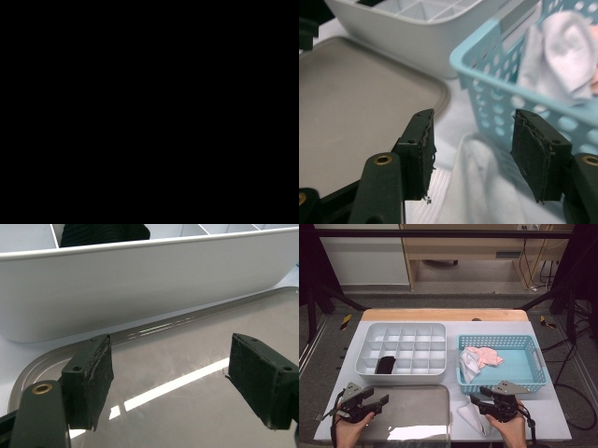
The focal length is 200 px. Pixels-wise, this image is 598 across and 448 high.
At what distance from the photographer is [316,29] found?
1.066 feet

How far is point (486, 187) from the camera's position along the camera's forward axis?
160mm

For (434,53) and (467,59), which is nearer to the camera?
(467,59)

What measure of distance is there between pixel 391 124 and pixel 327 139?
0.239 feet

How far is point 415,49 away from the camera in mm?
242

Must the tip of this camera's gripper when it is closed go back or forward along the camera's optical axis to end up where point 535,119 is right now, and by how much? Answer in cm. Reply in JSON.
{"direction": "back", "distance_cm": 1.8}

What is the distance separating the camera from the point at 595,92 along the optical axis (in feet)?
0.619

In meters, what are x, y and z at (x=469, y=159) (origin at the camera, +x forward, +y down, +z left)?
(0.177, 0.041, -0.019)

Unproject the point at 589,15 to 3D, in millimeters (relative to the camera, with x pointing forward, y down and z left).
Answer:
(233, -115, -167)

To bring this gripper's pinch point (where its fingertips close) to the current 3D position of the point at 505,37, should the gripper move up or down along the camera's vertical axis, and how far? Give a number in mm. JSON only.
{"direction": "up", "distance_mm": 80}

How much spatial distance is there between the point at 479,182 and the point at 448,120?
0.074 meters

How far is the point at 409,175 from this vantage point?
0.073 meters

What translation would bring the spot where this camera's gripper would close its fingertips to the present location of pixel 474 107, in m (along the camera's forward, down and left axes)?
(0.055, -0.012, -0.008)

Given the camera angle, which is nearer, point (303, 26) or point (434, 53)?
point (434, 53)

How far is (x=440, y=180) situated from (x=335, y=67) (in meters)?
0.261

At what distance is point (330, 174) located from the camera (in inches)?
7.72

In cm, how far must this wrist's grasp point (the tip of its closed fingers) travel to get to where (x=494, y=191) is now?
7.4

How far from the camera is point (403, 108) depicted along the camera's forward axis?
23.4 centimetres

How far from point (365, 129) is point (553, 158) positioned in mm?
202

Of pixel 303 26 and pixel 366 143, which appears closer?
pixel 366 143

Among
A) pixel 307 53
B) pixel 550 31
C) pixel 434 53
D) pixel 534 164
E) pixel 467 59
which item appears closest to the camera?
pixel 534 164

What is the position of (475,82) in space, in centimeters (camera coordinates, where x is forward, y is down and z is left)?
(13.6, -2.0, -1.9)

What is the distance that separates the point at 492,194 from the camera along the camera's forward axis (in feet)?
0.512

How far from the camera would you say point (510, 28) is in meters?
0.177

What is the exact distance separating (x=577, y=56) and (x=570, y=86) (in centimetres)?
3.3

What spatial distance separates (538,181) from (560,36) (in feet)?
0.559

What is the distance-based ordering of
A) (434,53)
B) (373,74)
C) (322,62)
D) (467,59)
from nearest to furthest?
1. (467,59)
2. (434,53)
3. (373,74)
4. (322,62)
